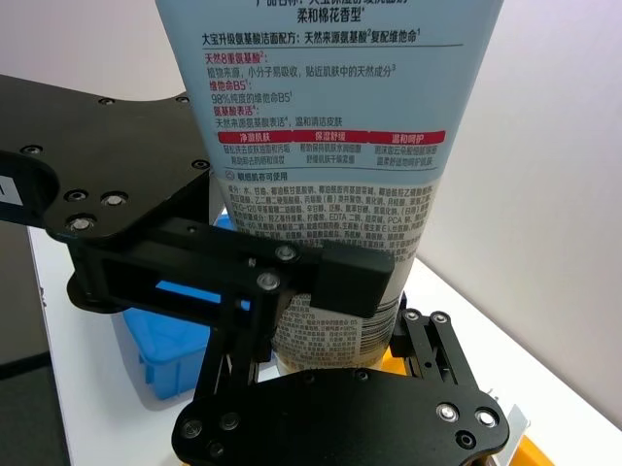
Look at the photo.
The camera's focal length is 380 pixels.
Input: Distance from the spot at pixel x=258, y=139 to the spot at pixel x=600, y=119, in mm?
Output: approx. 420 millimetres
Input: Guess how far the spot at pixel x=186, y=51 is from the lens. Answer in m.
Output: approx. 0.083 metres
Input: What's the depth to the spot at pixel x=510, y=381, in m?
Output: approx. 0.434 metres
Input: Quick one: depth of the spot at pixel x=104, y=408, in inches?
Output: approx. 12.5 inches
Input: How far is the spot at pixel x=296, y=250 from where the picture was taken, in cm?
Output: approx. 10.5 centimetres
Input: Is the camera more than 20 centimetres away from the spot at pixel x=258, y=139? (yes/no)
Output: no
